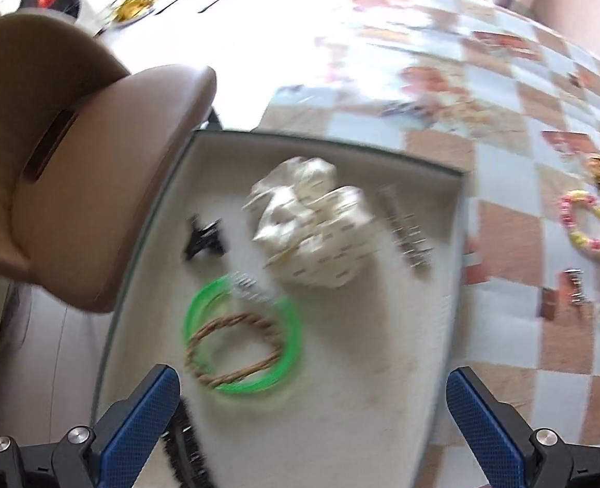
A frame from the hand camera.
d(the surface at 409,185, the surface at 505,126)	5.7 inches.
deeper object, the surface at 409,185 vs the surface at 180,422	The surface at 409,185.
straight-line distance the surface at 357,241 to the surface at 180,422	6.4 inches.
